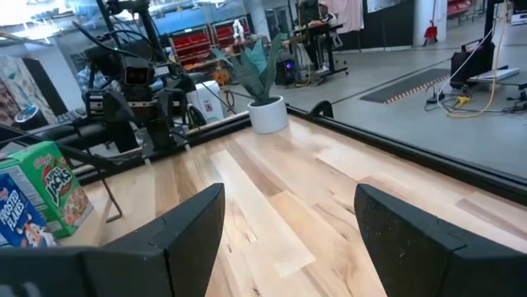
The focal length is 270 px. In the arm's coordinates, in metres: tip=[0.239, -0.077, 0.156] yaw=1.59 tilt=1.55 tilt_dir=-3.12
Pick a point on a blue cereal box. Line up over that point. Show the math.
Blue cereal box: pixel (25, 231)
Spot straight below the gripper: below the picture
Error right in the picture ≈ -0.274 m
Error up in the picture ≈ 0.121 m
Picture right, in the arm's axes = (cos(yaw), sin(yaw)) = (cos(1.59), sin(1.59)) = (-0.019, 1.000)
Picture up, in the arm's axes = (-sin(yaw), cos(yaw)) = (-1.000, -0.019)
Move = error right × picture right + error up × picture up = -0.274 × (-0.019, 1.000) + 0.121 × (-1.000, -0.019) = (-0.116, -0.276) m
New position = tip + move = (0.239, -0.077) + (-0.116, -0.276) = (0.123, -0.353) m
Distance to move = √((-0.116)² + (-0.276)²) = 0.299 m
Lined up to begin with (within 0.02 m)? 0.299 ≥ 0.02, so no
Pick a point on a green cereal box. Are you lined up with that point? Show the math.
Green cereal box: pixel (37, 168)
Spot straight below the gripper: below the picture
Error right in the picture ≈ -0.328 m
Error up in the picture ≈ 0.220 m
Picture right, in the arm's axes = (cos(yaw), sin(yaw)) = (cos(1.59), sin(1.59)) = (-0.019, 1.000)
Picture up, in the arm's axes = (-sin(yaw), cos(yaw)) = (-1.000, -0.019)
Move = error right × picture right + error up × picture up = -0.328 × (-0.019, 1.000) + 0.220 × (-1.000, -0.019) = (-0.214, -0.332) m
New position = tip + move = (0.239, -0.077) + (-0.214, -0.332) = (0.025, -0.409) m
Distance to move = √((-0.214)² + (-0.332)²) = 0.395 m
Lined up (within 0.02 m)? 0.395 ≥ 0.02, so no
